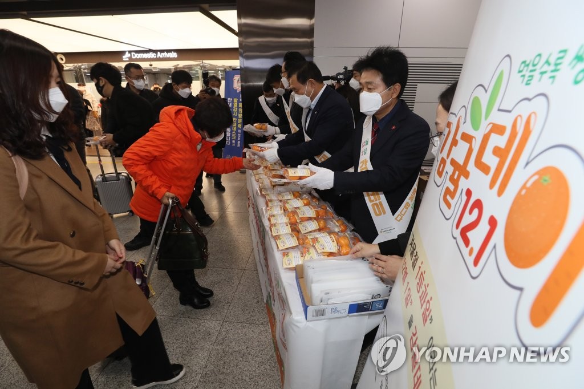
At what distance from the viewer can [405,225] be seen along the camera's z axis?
1.66 metres

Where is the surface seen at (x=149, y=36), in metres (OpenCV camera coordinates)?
(-4.06, -4.50, 7.95)

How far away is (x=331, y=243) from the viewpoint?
1294 millimetres

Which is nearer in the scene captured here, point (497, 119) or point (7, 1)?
point (497, 119)

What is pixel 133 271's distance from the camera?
5.24 feet

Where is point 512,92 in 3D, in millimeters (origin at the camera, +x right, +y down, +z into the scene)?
(375, -173, 472)

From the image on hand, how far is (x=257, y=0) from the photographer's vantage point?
4609mm

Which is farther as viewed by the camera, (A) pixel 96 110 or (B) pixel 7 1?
(A) pixel 96 110

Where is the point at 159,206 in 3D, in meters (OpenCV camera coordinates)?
(-0.95, 0.08, 2.00)

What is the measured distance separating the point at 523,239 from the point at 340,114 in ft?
6.24

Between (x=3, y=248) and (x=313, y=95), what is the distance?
2087mm

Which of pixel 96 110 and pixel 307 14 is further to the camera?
pixel 96 110

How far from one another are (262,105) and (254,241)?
2.57 meters

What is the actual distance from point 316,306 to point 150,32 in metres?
8.74

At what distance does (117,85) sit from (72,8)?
12.3ft

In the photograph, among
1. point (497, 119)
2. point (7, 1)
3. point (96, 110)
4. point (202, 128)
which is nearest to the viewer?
point (497, 119)

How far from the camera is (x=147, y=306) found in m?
1.37

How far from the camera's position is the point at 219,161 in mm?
2252

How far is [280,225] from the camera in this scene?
152 centimetres

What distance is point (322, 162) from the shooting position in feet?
7.07

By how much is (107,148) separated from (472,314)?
3871mm

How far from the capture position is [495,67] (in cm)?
54

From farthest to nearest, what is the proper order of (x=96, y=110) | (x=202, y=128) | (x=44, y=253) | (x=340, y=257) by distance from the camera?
(x=96, y=110), (x=202, y=128), (x=340, y=257), (x=44, y=253)
